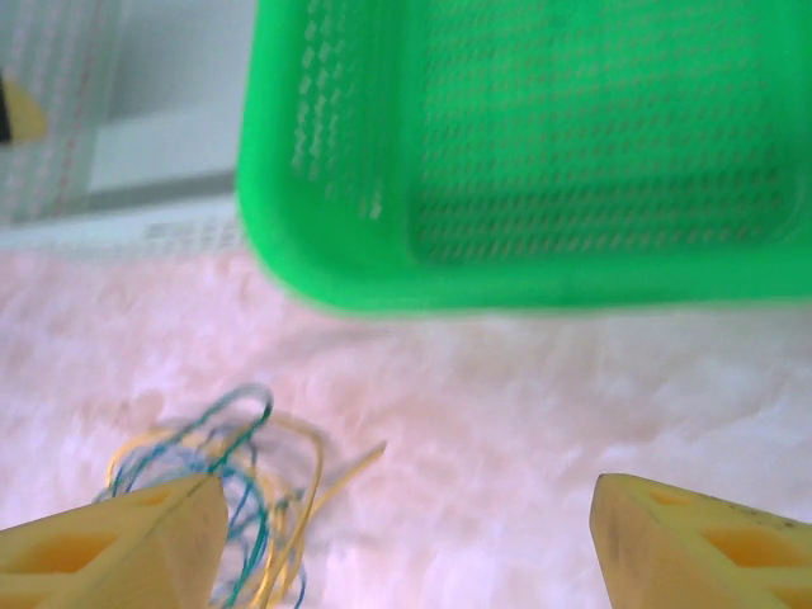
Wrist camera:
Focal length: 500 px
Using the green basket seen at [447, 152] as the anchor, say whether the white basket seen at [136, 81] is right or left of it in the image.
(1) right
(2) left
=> (2) left
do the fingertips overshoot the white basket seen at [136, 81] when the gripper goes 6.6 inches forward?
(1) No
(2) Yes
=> (1) No
